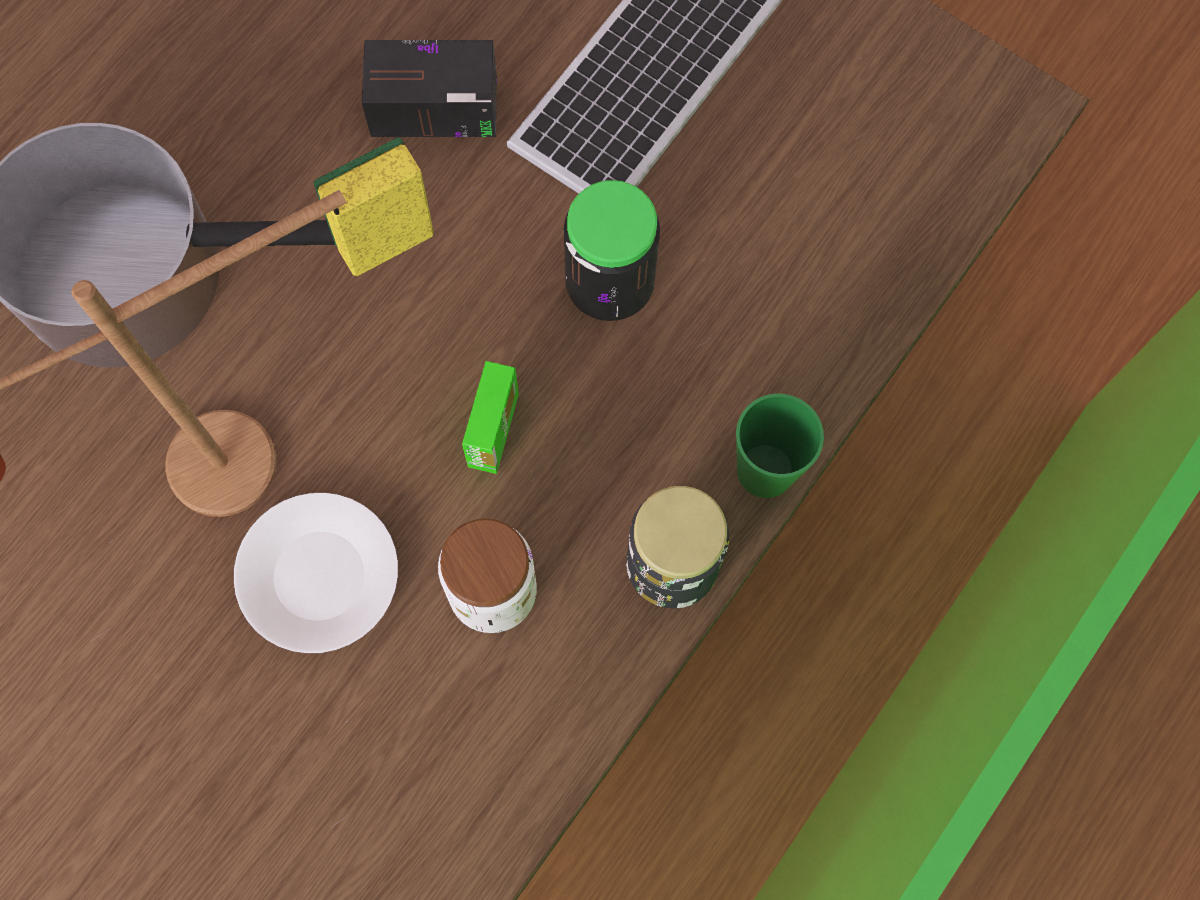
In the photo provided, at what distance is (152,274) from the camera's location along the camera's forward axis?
1.485 metres

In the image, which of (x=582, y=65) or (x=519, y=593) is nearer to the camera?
(x=519, y=593)

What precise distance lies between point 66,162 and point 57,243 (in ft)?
0.277

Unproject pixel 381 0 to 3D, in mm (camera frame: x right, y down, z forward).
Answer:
(-225, -462, 1581)

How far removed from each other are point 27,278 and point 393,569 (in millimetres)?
467

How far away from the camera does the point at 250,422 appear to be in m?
1.432

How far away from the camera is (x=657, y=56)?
154.5cm

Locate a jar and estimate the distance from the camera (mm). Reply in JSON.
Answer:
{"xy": [488, 575], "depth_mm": 1283}

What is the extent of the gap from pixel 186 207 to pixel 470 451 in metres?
0.395

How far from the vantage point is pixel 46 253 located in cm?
149.1

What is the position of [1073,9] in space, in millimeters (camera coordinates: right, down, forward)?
(706, -656, 2290)

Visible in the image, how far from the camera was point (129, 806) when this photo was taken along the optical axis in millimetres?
1344

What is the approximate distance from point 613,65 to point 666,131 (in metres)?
0.089

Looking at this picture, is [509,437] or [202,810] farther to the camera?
[509,437]

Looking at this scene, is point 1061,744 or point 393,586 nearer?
point 393,586

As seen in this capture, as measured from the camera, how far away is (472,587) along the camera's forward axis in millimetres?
1280

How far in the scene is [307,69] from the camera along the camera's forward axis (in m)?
1.557

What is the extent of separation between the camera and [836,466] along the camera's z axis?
6.824 ft
